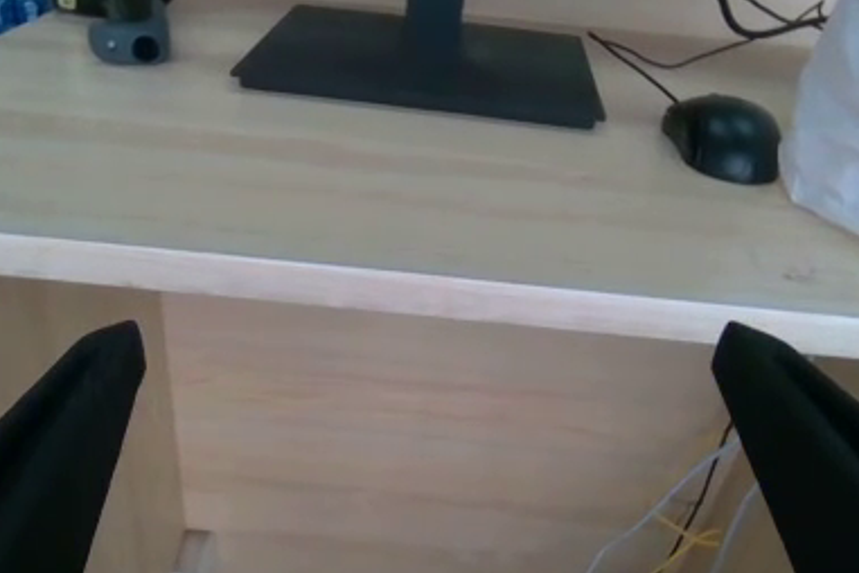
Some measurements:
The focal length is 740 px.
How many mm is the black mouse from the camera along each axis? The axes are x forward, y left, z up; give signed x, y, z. [386, -188, 127]
